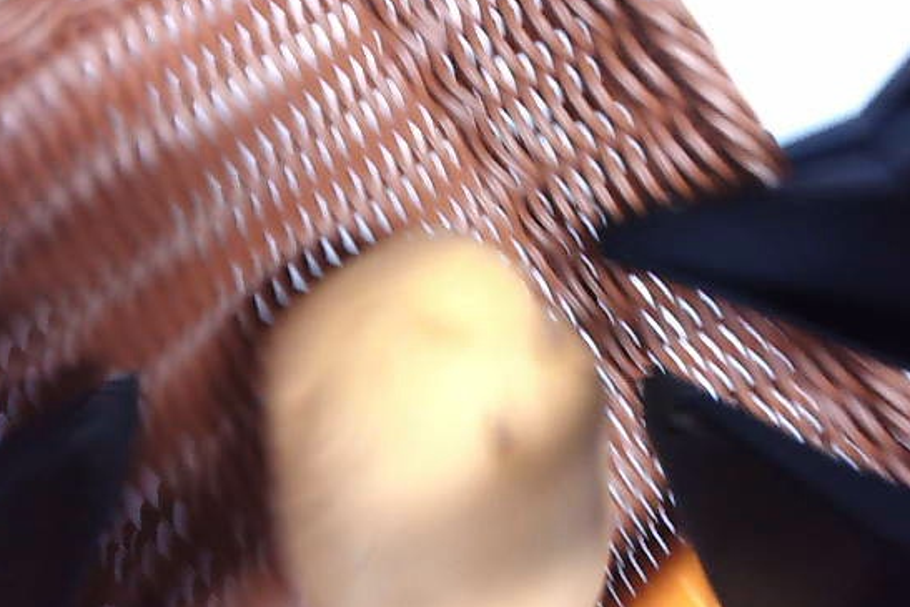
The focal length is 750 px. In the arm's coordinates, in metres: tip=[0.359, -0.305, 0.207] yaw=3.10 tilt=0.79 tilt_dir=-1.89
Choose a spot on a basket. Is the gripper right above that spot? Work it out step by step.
Basket: at (182, 93)
Where the gripper would land: (393, 395)
Error right in the image ≈ -0.042 m
Error up in the image ≈ 0.061 m
Image right, in the arm's axes = (cos(yaw), sin(yaw)) = (cos(3.10), sin(3.10)) = (-0.999, 0.042)
Image up, in the arm's axes = (-sin(yaw), cos(yaw)) = (-0.042, -0.999)
Move = error right × image right + error up × image up = -0.042 × (-0.999, 0.042) + 0.061 × (-0.042, -0.999) = (0.039, -0.063) m
Goal = tip + move = (0.359, -0.305) + (0.039, -0.063) = (0.398, -0.368) m
Distance to move = √(0.039² + (-0.063)²) = 0.074 m
Lined up (within 0.02 m)? 0.074 ≥ 0.02, so no
